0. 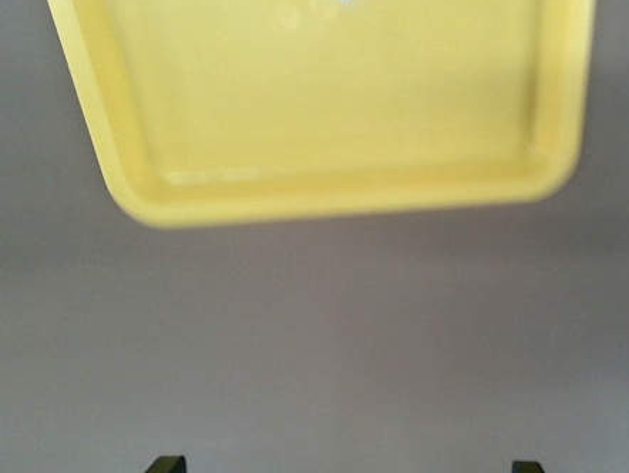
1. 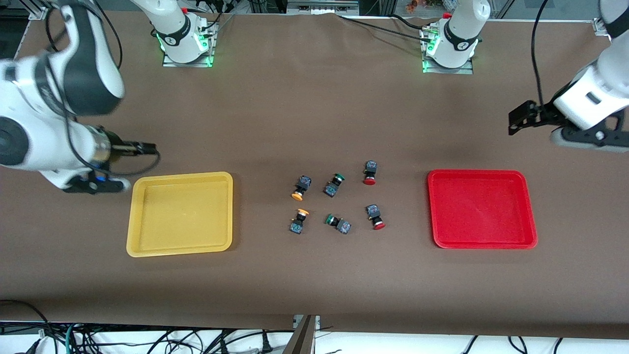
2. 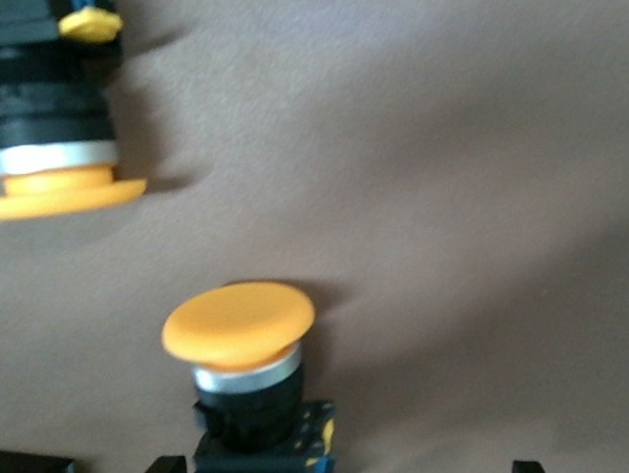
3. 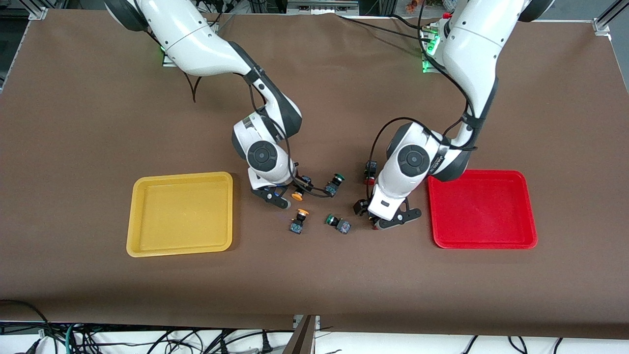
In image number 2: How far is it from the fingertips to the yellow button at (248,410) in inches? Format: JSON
{"estimate_in": 1.6}
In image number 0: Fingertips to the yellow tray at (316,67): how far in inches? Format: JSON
{"estimate_in": 11.6}
